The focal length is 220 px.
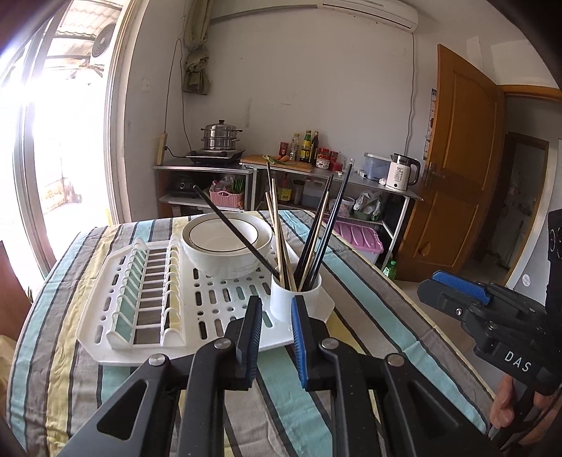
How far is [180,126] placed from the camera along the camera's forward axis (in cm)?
139.3

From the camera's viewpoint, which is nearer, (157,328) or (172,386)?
(172,386)

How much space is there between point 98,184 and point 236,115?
3.864 feet

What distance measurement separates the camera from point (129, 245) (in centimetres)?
39.5

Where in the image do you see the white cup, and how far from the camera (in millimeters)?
(282, 300), 273 millimeters

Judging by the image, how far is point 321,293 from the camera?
1.102 feet

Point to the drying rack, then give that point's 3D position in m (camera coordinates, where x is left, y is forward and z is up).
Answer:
(146, 316), at (0.193, 0.263, -0.102)

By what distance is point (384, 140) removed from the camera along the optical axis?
1421mm

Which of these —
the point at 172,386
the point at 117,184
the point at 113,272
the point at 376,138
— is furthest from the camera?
the point at 376,138

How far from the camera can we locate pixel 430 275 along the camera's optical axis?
155.3cm

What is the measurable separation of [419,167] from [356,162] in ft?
1.81

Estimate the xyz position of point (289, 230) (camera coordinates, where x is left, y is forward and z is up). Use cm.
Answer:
(-2.9, 56.7, 4.2)

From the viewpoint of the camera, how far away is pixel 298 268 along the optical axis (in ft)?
1.02

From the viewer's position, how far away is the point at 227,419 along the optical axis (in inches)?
6.67

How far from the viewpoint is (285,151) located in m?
1.55

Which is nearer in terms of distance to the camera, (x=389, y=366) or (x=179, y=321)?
(x=389, y=366)

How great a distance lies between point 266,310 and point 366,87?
1767mm

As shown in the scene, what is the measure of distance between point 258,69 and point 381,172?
49.50 inches

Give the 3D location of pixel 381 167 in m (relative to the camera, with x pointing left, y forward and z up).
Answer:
(-0.732, 1.332, 0.560)
